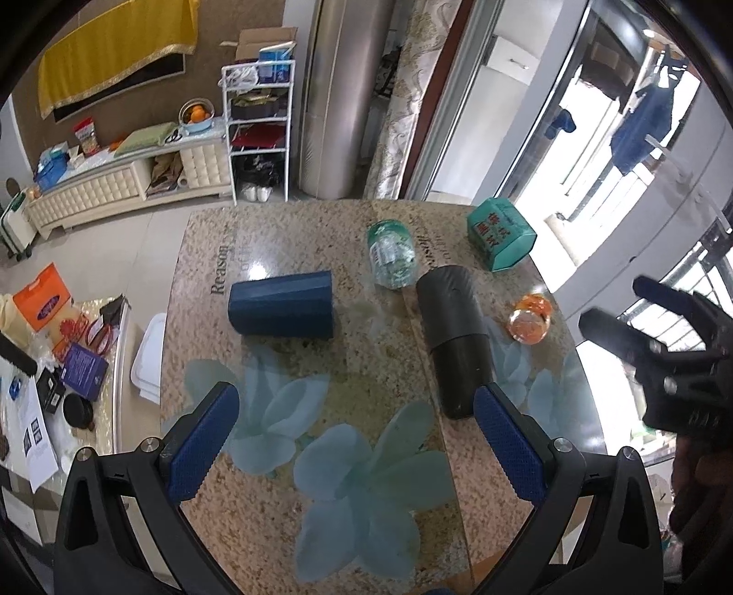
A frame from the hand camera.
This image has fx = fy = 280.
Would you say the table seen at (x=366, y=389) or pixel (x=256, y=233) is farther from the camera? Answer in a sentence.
Of the table seen at (x=366, y=389) and pixel (x=256, y=233), the camera is farther from pixel (x=256, y=233).
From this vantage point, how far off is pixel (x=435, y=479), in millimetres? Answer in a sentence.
Pixel (x=435, y=479) is at a depth of 259 mm.
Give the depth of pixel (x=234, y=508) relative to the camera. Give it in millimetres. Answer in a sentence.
Pixel (x=234, y=508) has a depth from the camera of 207 mm.
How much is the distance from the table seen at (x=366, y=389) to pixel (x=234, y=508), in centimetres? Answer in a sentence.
Taking depth into account, the table seen at (x=366, y=389) and pixel (x=234, y=508) are 19.8 cm apart.
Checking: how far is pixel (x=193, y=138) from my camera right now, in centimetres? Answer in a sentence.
Measured from the camera, pixel (x=193, y=138) is 105.0 cm away.
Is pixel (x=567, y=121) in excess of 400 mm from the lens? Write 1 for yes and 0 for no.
1
